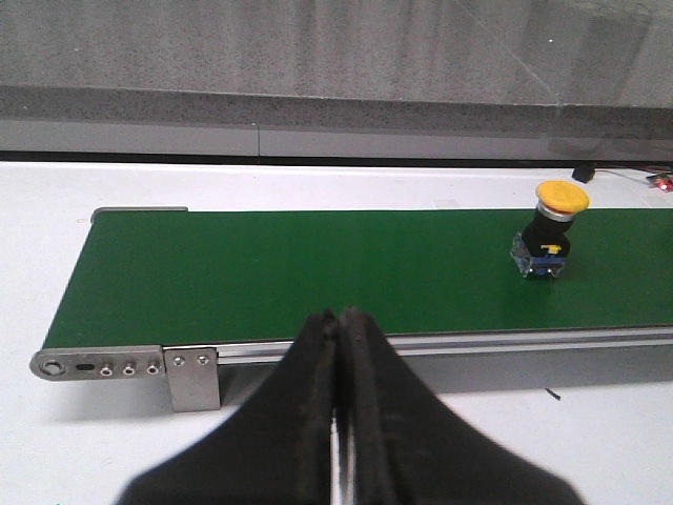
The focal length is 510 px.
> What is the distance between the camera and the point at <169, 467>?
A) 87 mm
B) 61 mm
B
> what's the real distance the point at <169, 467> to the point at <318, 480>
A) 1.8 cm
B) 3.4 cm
A
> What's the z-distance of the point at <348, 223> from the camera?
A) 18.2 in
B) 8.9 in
A
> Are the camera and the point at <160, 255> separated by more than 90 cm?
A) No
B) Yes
A
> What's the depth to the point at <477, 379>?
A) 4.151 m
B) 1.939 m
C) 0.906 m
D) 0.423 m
D
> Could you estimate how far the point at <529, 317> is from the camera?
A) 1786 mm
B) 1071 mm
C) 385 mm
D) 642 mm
C
